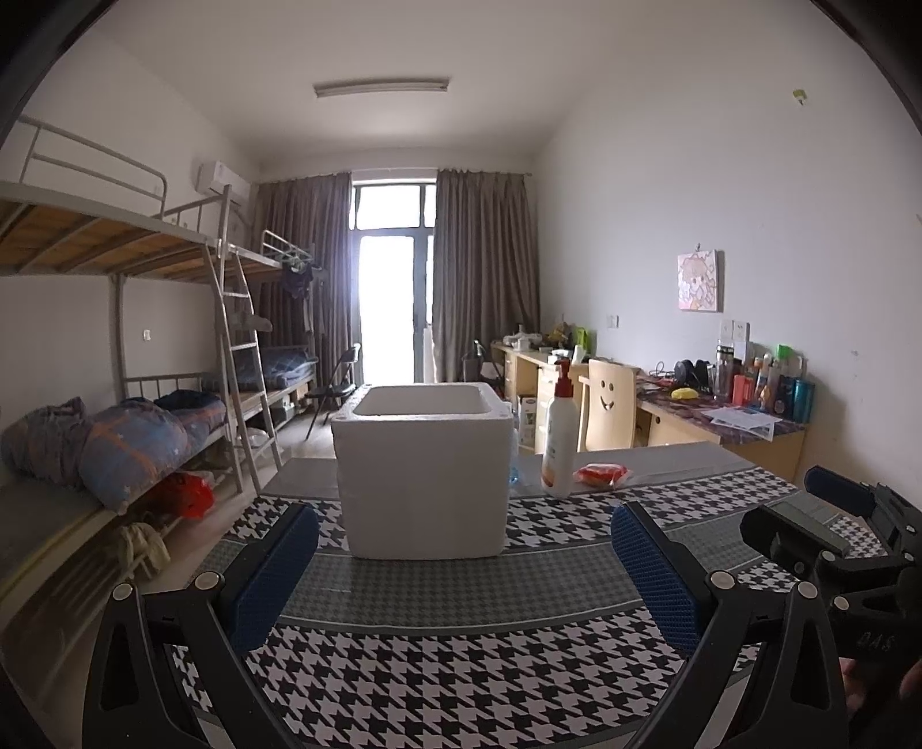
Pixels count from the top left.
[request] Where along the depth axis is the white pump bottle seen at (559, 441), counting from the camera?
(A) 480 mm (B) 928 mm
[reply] (A)
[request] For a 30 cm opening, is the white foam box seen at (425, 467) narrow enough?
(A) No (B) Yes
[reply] (B)
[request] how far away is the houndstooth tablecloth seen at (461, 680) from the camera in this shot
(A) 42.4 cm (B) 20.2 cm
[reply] (B)
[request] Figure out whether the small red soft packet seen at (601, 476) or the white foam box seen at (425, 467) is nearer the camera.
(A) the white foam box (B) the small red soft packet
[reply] (A)
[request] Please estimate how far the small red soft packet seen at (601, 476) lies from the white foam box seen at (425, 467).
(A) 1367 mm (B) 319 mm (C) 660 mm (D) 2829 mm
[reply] (B)
